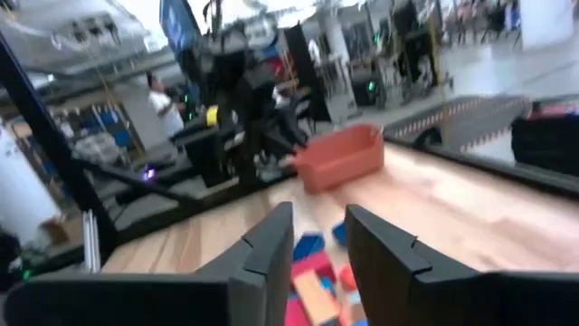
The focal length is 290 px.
For the red block @ <296, 309>, what's the left/right correction for the gripper in centimeters?
Should be 0.9 centimeters left.
how far do the fingers have to go forward to get to the red block @ <296, 309>
Measure in centimeters.
Estimated 13.3 centimeters.
Is it an upward or downward move in the gripper's image to point at the blue block @ <310, 244>?
Head down to aim at the blue block @ <310, 244>.
Given the wrist camera frame, should the end effector be moved up or down to point directly at the orange block @ <320, 306>?
Direction: down.
Homework: in the wrist camera image, how far above or below the gripper axis is the red block @ <296, 309> in centimeters?
Shift 18.7 centimeters down to line up.
